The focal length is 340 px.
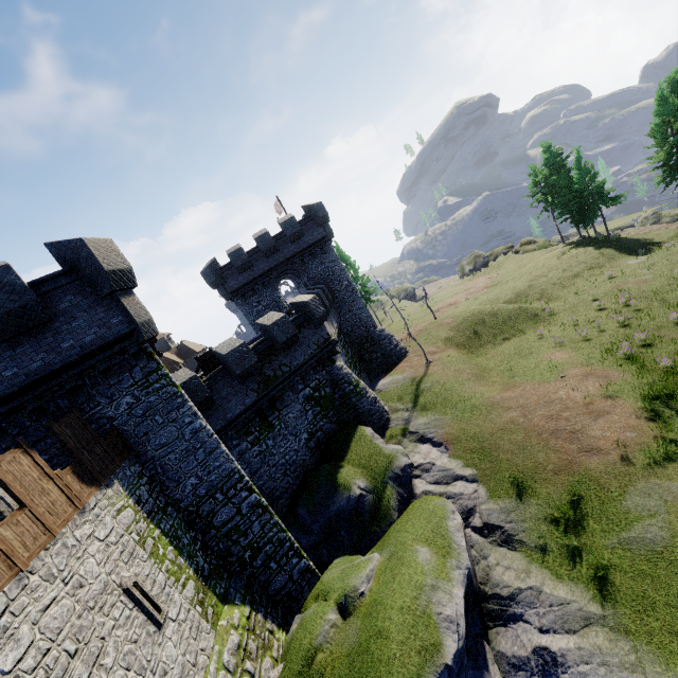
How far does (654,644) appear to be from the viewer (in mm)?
8250

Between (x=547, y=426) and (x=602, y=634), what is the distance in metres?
8.22

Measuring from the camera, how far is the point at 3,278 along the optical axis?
9438 mm

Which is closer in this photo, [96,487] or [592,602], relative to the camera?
[96,487]

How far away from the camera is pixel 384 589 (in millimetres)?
11195

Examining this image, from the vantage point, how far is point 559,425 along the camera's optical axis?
50.7 feet

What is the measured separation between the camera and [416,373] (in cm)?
2628

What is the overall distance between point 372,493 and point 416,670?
8.59m

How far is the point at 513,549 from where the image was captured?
12.6 metres

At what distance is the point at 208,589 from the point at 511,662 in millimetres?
9793

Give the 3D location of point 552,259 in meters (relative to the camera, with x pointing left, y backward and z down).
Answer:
(-24.68, -39.19, -9.25)

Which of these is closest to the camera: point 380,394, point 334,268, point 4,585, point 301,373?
point 4,585

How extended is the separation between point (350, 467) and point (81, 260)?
15270 mm

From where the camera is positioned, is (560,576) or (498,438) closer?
(560,576)

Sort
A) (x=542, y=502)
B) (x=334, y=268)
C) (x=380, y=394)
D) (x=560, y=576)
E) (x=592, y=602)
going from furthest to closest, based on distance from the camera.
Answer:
1. (x=334, y=268)
2. (x=380, y=394)
3. (x=542, y=502)
4. (x=560, y=576)
5. (x=592, y=602)

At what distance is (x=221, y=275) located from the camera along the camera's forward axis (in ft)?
93.3

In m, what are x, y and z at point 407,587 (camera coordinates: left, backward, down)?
(-2.12, -10.54, 7.72)

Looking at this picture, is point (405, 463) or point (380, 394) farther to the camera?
point (380, 394)

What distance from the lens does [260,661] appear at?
10578 mm

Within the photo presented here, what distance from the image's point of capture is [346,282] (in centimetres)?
3081

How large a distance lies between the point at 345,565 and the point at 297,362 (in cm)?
1066

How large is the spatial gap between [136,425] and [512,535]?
568 inches

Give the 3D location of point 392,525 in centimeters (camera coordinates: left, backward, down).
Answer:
(-248, -1570, 866)
